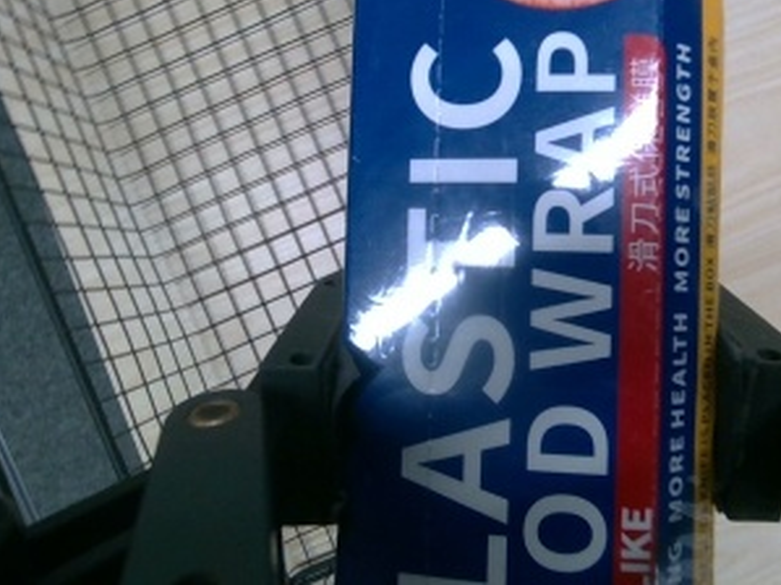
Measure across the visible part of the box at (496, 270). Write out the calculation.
Actual span ≈ 5.1 cm
Endpoints: (347, 267), (715, 275)
Span in pixels = √((715 − 347)² + (275 − 267)²) = 368 px
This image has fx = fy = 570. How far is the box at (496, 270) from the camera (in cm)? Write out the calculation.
Distance = focal length × actual span ÷ span in pixels = 570 × 5.1 ÷ 368 = 7.9 cm
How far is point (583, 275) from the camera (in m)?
0.075
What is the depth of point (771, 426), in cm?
7.3
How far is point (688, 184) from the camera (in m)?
0.075
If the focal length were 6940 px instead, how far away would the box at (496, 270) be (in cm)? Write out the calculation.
Distance = focal length × actual span ÷ span in pixels = 6940 × 5.1 ÷ 368 = 96.2 cm
